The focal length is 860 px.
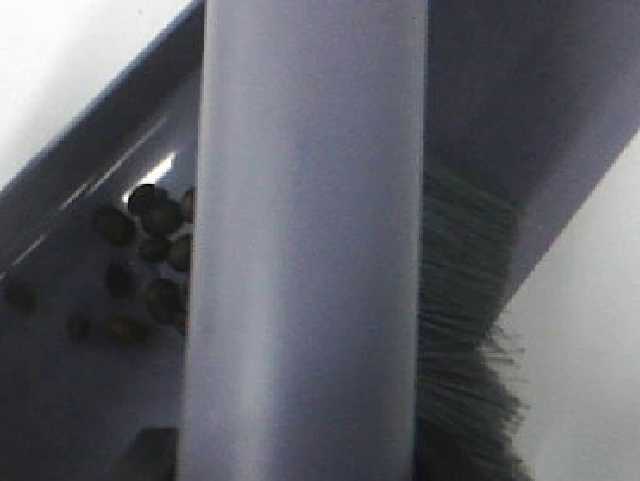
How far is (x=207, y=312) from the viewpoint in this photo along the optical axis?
103 mm

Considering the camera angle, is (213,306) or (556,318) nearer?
(213,306)

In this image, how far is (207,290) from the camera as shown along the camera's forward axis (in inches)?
4.08

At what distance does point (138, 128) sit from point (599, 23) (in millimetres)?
116

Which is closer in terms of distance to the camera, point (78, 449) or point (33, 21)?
point (78, 449)

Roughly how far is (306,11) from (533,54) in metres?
0.122

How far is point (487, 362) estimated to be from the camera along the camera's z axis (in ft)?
0.618

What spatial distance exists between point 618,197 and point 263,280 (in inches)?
4.51

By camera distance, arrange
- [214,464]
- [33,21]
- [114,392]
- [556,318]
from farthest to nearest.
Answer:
[33,21]
[114,392]
[556,318]
[214,464]

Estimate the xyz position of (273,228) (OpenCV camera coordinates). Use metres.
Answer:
(-0.005, -0.001, 0.100)

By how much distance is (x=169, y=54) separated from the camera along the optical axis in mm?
215

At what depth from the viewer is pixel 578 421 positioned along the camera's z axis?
0.182 metres

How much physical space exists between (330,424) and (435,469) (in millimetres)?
15

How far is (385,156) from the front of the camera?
0.340 feet

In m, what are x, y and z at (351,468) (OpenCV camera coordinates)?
(0.004, 0.026, 0.097)

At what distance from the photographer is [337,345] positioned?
0.099 meters

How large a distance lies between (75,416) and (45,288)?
34 mm

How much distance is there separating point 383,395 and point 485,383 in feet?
0.302

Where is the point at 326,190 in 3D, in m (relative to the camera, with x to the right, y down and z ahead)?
(0.001, -0.006, 0.100)

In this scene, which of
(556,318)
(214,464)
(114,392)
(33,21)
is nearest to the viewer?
(214,464)

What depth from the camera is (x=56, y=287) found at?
0.719ft

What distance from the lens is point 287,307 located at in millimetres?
99
